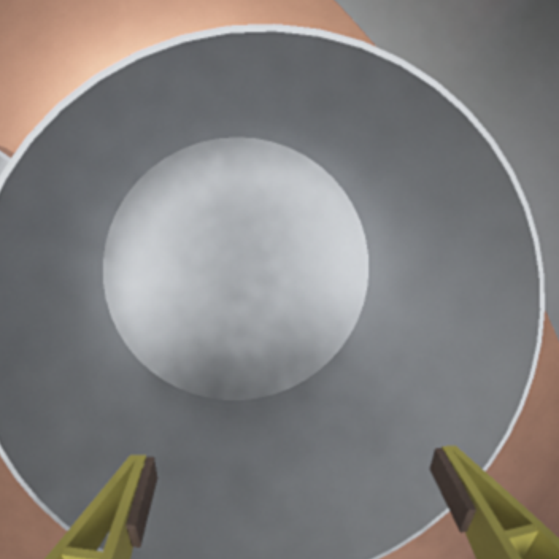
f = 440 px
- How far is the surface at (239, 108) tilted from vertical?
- ~3 degrees
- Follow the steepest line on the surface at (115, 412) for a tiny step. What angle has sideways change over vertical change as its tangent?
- ~3 degrees
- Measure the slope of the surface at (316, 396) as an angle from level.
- ~85 degrees
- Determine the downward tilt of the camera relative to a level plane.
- ~76 degrees
